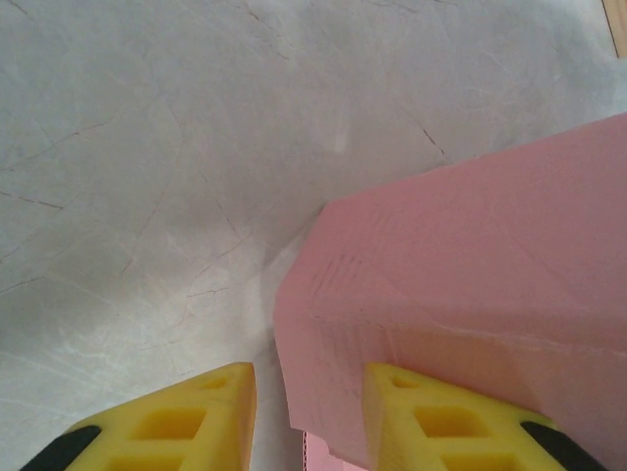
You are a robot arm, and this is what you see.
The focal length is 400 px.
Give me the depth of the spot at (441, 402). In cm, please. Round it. That's 7 cm.
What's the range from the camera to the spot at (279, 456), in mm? Somewhere near 146 mm.
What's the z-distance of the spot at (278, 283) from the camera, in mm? Looks like 139 mm.
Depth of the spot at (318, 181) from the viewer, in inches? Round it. Looks like 6 in.
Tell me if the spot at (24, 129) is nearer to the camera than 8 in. Yes.
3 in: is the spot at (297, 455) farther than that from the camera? Yes.
